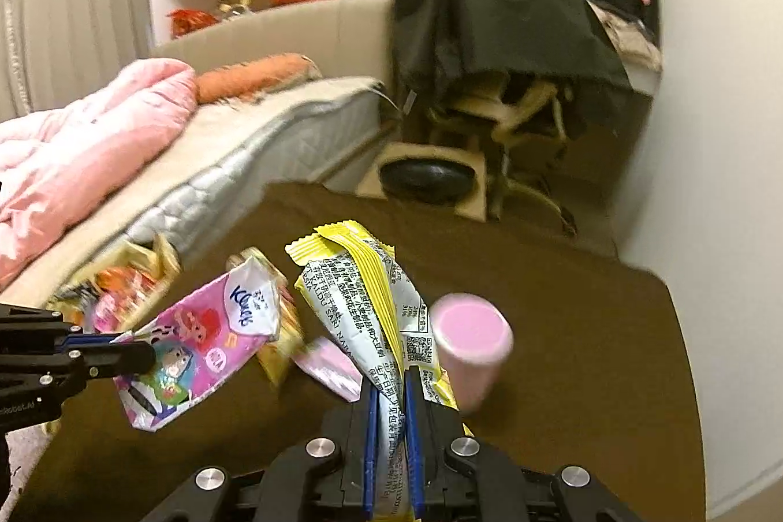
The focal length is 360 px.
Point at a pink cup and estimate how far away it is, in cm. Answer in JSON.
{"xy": [472, 346], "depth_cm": 20.5}
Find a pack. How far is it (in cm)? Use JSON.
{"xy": [209, 340], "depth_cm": 17.3}
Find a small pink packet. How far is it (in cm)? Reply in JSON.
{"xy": [331, 366], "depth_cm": 25.8}
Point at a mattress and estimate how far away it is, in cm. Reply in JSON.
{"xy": [250, 144], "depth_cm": 62.8}
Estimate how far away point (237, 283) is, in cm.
18.5
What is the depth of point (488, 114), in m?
0.929
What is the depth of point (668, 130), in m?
0.744
